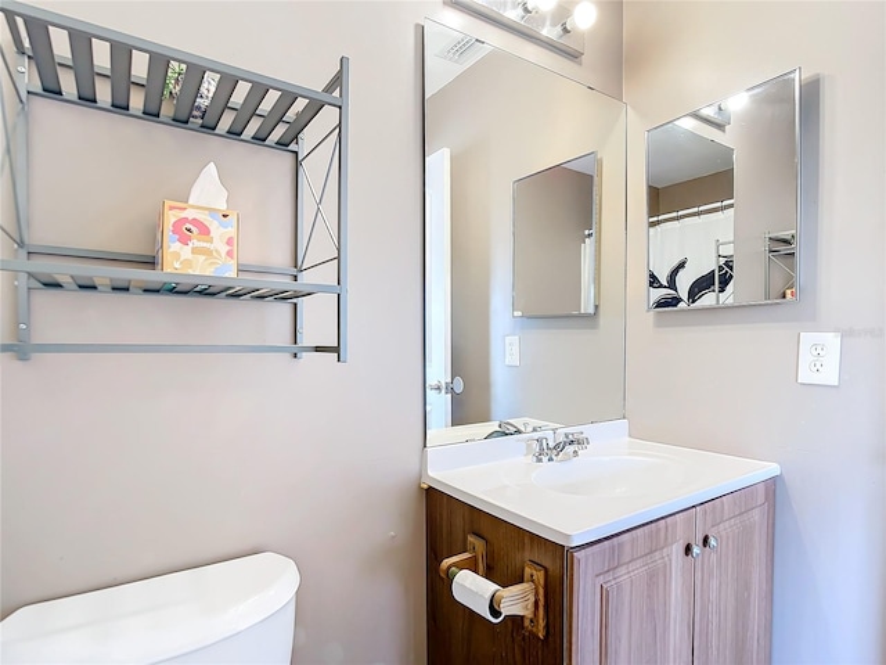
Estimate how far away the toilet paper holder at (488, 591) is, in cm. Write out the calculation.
Opposite edges: (439, 564), (546, 615)
Real span ≈ 21.7 cm
Apparent span = sqrt((546 - 439)^2 + (615 - 564)^2) = 119 px
Focal length ≈ 490 px
Distance = focal length * real span / apparent span = 490 * 21.7 / 119 = 89.4 cm
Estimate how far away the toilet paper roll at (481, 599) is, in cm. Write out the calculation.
Opposite edges: (451, 584), (504, 617)
Real span ≈ 11.6 cm
Apparent span = sqrt((504 - 451)^2 + (617 - 584)^2) = 62 px
Distance = focal length * real span / apparent span = 490 * 11.6 / 62 = 91.7 cm
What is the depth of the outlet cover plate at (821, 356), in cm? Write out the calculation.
Opposite edges: (818, 332), (819, 386)
Real span ≈ 12.9 cm
Apparent span = sqrt((819 - 818)^2 + (386 - 332)^2) = 54 px
Distance = focal length * real span / apparent span = 490 * 12.9 / 54 = 117.1 cm
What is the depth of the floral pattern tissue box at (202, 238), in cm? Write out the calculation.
Opposite edges: (157, 238), (238, 238)
Real span ≈ 12.8 cm
Apparent span = 238 - 157 = 81 px
Distance = focal length * real span / apparent span = 490 * 12.8 / 81 = 77.4 cm
